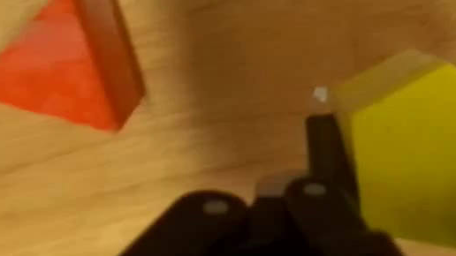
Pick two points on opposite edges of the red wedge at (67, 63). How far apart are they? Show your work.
Physical size: about 4.3 cm
Edges: (27, 24), (126, 120)
Apparent size = sqrt((126 - 27)^2 + (120 - 24)^2) = 138 px
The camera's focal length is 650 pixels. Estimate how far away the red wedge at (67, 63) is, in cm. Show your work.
Distance = focal length * physical size / apparent size = 650 * 4.3 / 138 = 20.3 cm
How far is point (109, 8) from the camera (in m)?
0.229
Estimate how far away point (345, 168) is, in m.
0.141
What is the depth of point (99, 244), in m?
0.266
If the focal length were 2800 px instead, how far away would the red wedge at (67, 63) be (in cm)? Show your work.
Distance = focal length * physical size / apparent size = 2800 * 4.3 / 138 = 87.2 cm
